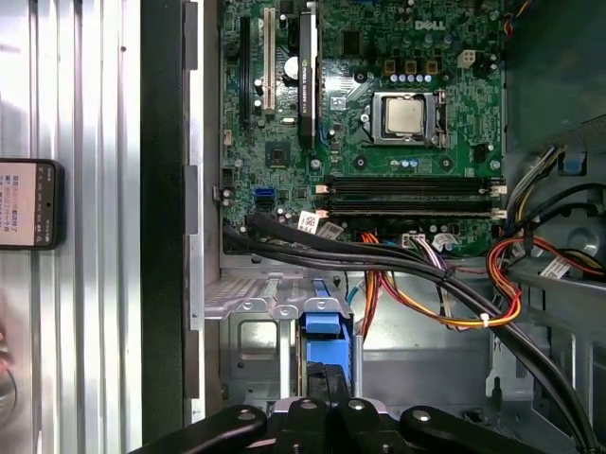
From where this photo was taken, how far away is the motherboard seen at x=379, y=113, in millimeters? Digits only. 319
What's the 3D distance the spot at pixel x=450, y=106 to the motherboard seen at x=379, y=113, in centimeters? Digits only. 6.4
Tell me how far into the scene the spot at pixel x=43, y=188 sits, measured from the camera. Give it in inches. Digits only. 12.7
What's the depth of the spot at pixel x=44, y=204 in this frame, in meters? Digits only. 0.322
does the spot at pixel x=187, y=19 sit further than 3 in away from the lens Yes
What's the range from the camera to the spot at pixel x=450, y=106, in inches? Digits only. 12.8
